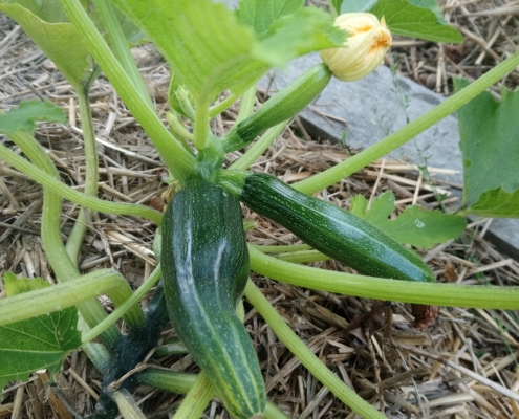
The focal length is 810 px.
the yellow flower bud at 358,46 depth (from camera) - 580 millimeters.
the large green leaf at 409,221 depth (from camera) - 657 millimeters.
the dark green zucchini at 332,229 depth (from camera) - 580 millimeters.
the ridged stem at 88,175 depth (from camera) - 659 millimeters.
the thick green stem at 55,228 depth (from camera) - 619 millimeters.
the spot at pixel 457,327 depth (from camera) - 719 millimeters.
